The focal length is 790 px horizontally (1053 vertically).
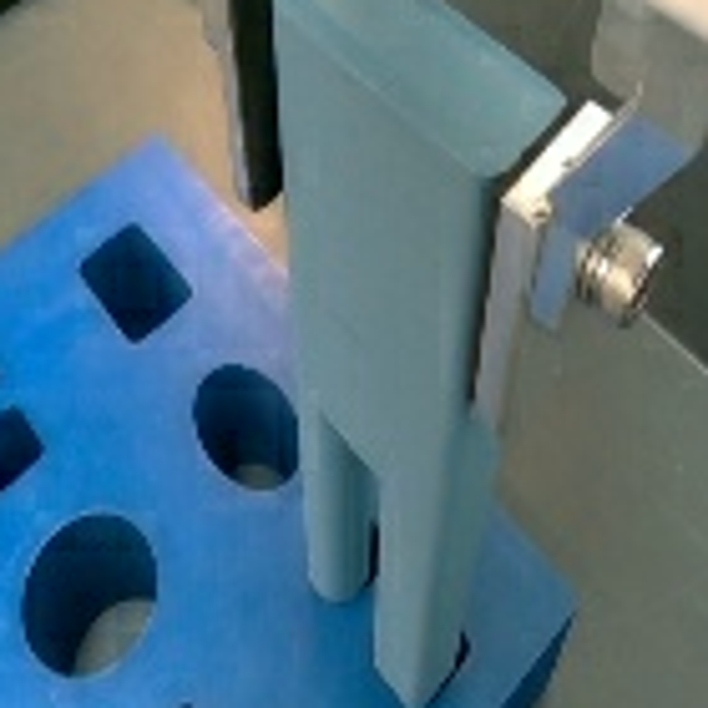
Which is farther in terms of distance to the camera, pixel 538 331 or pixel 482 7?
pixel 482 7

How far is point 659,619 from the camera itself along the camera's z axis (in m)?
0.289

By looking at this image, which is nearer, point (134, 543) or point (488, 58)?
point (488, 58)

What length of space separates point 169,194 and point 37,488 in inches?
4.27

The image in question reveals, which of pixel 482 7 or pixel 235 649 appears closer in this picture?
pixel 235 649

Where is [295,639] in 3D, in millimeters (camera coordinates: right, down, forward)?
(-18, 66, 238)

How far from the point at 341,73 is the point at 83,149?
33.1 centimetres

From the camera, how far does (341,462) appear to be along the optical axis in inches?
7.71

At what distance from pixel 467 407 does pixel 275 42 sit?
0.057 metres

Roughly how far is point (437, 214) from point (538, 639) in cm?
14.9

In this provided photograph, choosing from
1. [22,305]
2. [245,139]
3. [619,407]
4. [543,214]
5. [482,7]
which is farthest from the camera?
[482,7]

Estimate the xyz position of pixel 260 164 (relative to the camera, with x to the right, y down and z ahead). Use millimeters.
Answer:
(-17, -26, 149)

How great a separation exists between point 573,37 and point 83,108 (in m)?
0.258

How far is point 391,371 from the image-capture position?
14.6cm

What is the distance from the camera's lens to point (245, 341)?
0.958 feet

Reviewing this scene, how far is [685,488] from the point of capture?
31.5 centimetres

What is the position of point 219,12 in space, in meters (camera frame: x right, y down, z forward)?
(-0.022, -0.041, 0.131)

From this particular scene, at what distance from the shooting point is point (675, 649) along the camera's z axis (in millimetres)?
284

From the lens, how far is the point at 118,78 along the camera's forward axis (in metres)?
0.446

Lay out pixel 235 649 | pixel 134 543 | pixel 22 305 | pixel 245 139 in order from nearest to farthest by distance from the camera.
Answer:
1. pixel 245 139
2. pixel 235 649
3. pixel 134 543
4. pixel 22 305

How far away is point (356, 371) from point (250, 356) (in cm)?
13.8

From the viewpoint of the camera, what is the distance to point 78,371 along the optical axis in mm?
288

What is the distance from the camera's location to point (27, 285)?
30.7 cm
